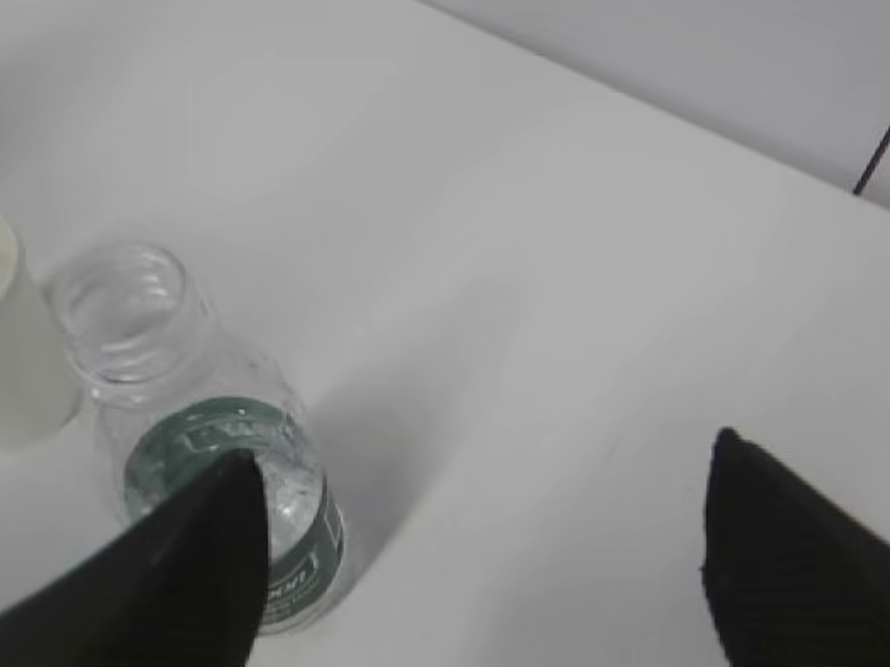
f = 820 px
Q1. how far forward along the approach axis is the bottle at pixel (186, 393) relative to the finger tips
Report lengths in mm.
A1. 80

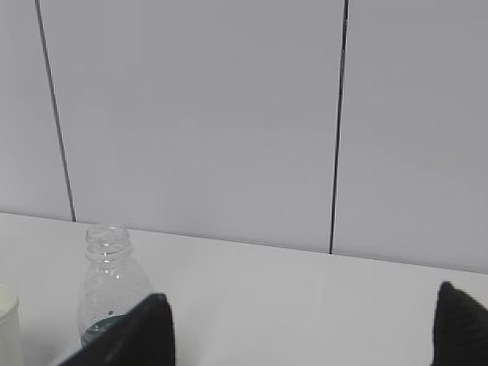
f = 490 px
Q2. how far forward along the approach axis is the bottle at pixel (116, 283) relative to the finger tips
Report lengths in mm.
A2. 223

